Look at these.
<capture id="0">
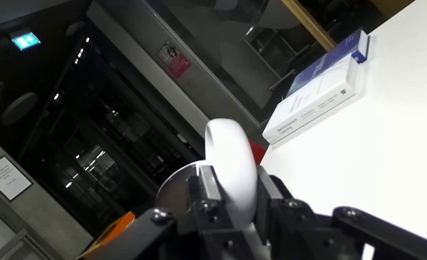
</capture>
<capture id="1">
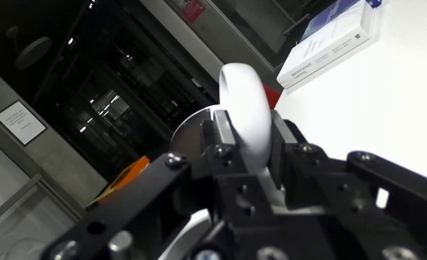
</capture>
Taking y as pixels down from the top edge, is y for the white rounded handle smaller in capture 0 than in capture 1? No.
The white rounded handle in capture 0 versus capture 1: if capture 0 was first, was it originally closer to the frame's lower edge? Yes.
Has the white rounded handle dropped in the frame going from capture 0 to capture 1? No.
